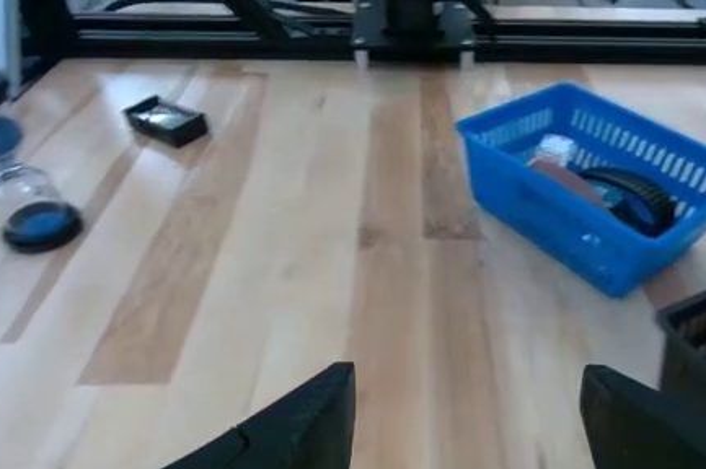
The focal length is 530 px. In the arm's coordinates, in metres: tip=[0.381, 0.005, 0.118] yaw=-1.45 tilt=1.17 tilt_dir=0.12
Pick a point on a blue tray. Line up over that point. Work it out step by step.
Blue tray: pixel (607, 171)
Where the gripper would land: below the image
Offset right in the image: about 0.116 m
Offset up in the image: about 0.251 m
Image right, in the arm's axes = (cos(yaw), sin(yaw)) = (cos(-1.45), sin(-1.45)) = (0.121, -0.993)
Image up, in the arm's axes = (-sin(yaw), cos(yaw)) = (0.993, 0.121)
Move = offset right * image right + offset up * image up = 0.116 * (0.121, -0.993) + 0.251 * (0.993, 0.121) = (0.263, -0.085) m
Goal = tip + move = (0.381, 0.005) + (0.263, -0.085) = (0.644, -0.080) m
Length of the move = sqrt(0.263^2 + (-0.085)^2) = 0.276 m
Lined up already (within 0.02 m)? 0.276 >= 0.02, so no
